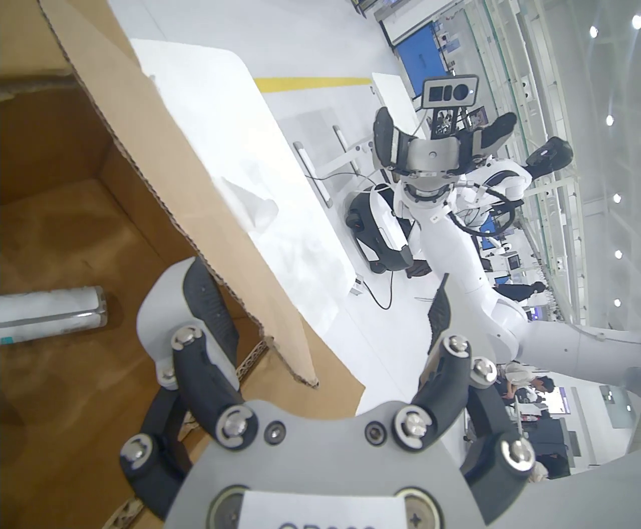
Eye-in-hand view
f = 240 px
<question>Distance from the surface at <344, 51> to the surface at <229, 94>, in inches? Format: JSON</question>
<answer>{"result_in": 133.5}</answer>
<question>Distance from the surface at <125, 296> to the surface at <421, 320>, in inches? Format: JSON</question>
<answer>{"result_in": 116.7}</answer>
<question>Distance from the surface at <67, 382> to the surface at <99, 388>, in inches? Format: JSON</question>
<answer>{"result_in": 1.1}</answer>
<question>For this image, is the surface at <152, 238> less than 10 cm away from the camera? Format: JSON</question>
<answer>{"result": false}</answer>
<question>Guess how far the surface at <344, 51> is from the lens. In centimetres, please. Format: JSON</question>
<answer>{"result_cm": 287.5}</answer>
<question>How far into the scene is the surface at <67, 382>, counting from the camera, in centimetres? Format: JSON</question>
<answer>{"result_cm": 20.0}</answer>
